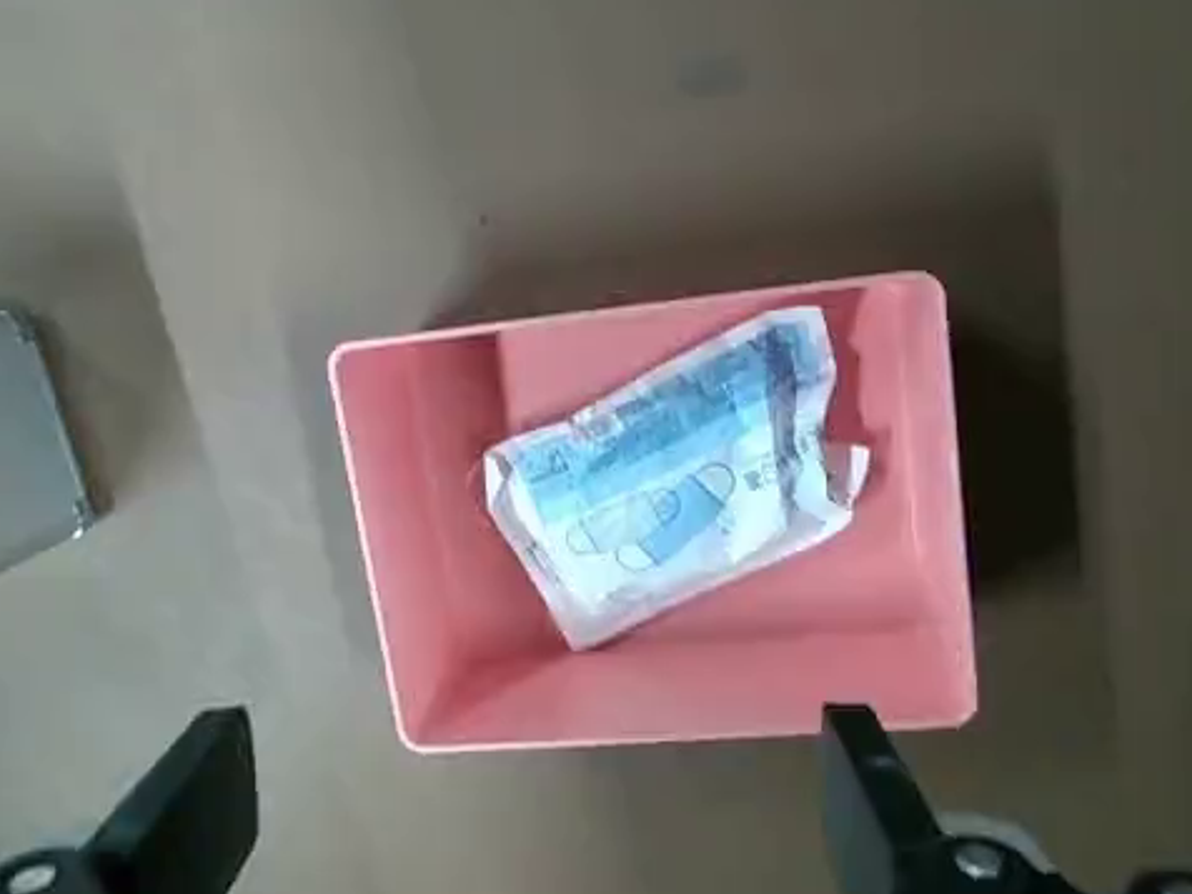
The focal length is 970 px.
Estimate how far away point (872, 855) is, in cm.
11.2
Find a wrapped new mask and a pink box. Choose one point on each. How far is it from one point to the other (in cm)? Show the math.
Wrapped new mask: pixel (674, 477), depth ≈ 58.2 cm
Pink box: pixel (922, 634), depth ≈ 58.8 cm
Difference in the image plane ≈ 18.0 cm
Depth difference = 58.8 − 58.2 = 0.6 cm
Straight-line distance = √(difference in the image plane² + depth difference²) = √(18.0² + 0.6²) = 18.0 cm
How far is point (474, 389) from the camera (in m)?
0.62
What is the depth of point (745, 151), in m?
0.57
